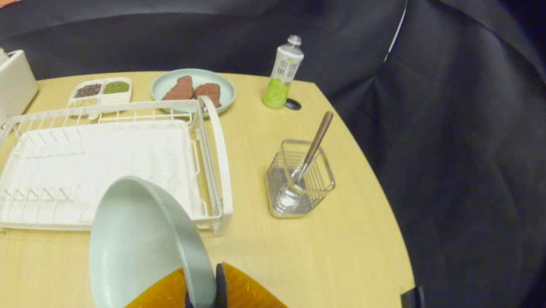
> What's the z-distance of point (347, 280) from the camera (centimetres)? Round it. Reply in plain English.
About 33cm from the camera.
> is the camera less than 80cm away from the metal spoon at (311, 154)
yes
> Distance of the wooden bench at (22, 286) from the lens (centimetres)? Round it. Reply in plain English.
The camera is 14cm from the wooden bench at (22, 286).
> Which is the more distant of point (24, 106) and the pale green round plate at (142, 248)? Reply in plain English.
Probably point (24, 106).
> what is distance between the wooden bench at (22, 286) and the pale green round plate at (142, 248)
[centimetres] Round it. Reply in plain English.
24cm or so.
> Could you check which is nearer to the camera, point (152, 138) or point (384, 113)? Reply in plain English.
Point (152, 138) is nearer the lens.
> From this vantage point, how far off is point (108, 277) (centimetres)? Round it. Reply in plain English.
Approximately 17cm.
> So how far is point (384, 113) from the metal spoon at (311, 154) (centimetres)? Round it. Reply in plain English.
Around 75cm, point to point.
